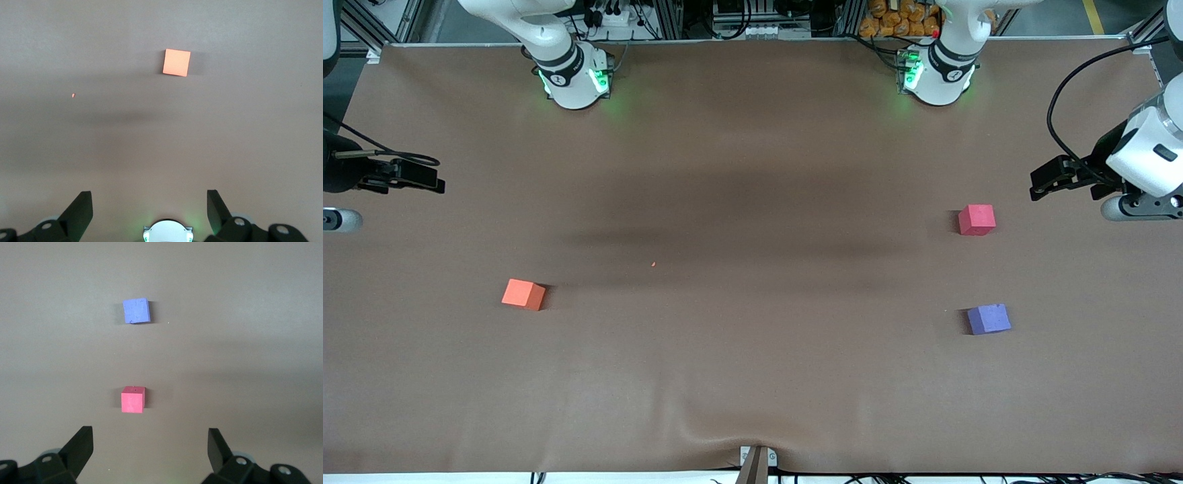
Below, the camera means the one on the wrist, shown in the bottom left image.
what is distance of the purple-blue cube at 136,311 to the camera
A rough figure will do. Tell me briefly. Roughly 503 mm.
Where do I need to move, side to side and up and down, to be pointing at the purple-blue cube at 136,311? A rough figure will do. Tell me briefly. Just 57 mm left and 172 mm up.
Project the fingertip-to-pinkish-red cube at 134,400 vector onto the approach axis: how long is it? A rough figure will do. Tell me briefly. 384 mm forward.
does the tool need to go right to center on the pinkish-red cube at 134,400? no
